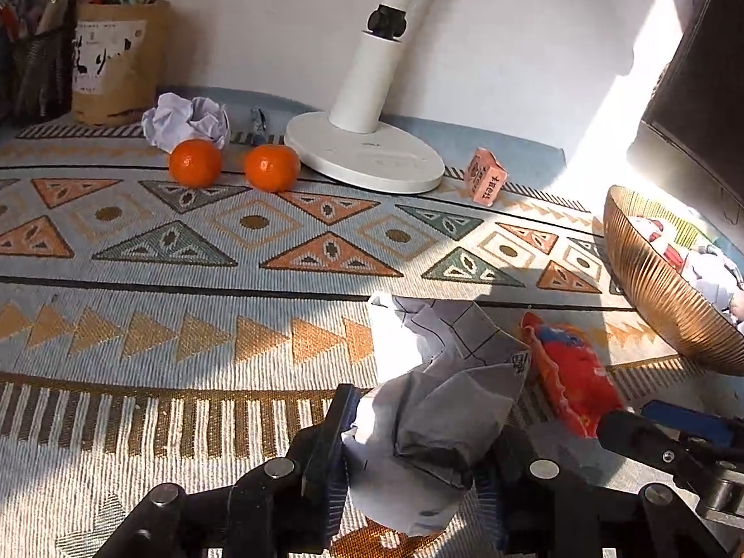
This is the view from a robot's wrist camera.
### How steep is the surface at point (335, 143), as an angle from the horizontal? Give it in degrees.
1 degree

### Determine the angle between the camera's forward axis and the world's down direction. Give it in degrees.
52 degrees

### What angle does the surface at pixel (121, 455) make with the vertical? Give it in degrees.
90 degrees

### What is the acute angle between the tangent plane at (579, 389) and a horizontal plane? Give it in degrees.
18 degrees

